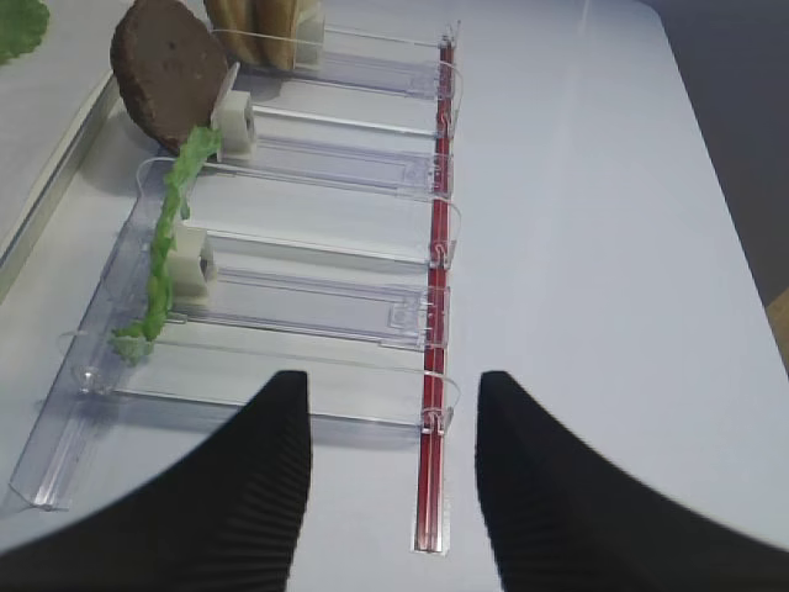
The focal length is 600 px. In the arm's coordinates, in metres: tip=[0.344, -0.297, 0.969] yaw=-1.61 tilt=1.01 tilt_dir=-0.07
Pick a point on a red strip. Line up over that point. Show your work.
Red strip: pixel (432, 455)
Going straight down, the gripper lands at: (372, 568)
Gap right in the picture ≈ 0.027 m
Gap up in the picture ≈ 0.050 m
Picture right, in the arm's axes = (cos(yaw), sin(yaw)) = (cos(-1.61), sin(-1.61)) = (-0.039, -0.999)
Picture up, in the arm's axes = (-sin(yaw), cos(yaw)) = (0.999, -0.039)
Move = gap right × picture right + gap up × picture up = 0.027 × (-0.039, -0.999) + 0.050 × (0.999, -0.039) = (0.049, -0.029) m
New position = tip + move = (0.344, -0.297) + (0.049, -0.029) = (0.393, -0.326) m
Distance to move = √(0.049² + (-0.029)²) = 0.057 m
Lined up already (within 0.02 m)? 0.057 ≥ 0.02, so no
